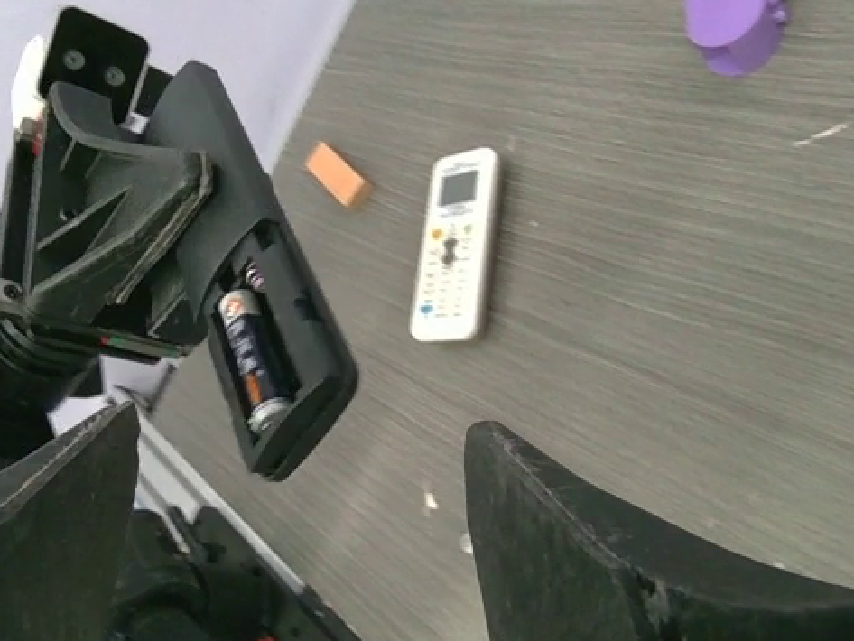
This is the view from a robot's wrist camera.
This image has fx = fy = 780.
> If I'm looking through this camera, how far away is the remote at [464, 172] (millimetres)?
521 millimetres
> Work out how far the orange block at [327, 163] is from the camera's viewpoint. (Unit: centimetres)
63.7 centimetres
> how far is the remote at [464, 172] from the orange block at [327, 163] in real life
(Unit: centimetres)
15.0 centimetres
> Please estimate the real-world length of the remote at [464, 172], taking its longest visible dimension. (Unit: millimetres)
131 millimetres
